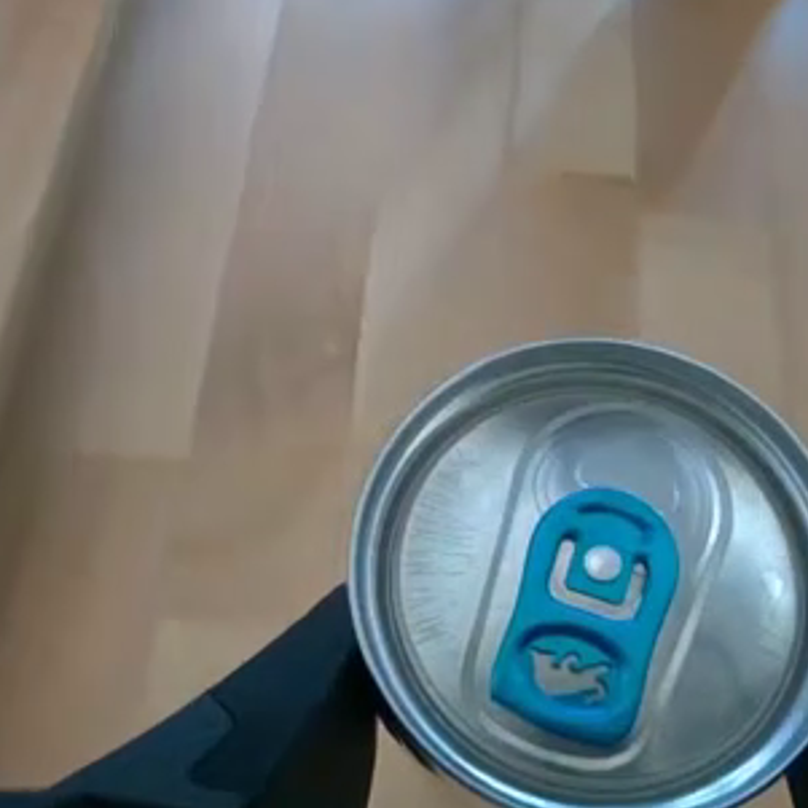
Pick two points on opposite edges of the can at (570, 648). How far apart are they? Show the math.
Real span ≈ 4.8 cm
Opposite edges: (493, 804), (710, 369)
Span in pixels = √((710 − 493)² + (804 − 369)²) = 486 px
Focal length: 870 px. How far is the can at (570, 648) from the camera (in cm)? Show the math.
Depth = focal length × real span ÷ span in pixels = 870 × 4.8 ÷ 486 = 8.6 cm
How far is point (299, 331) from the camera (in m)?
0.285
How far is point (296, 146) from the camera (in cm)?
31.7
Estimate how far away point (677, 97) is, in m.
0.336
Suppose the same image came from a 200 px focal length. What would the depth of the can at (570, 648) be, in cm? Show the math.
Depth = focal length × real span ÷ span in pixels = 200 × 4.8 ÷ 486 = 2.0 cm
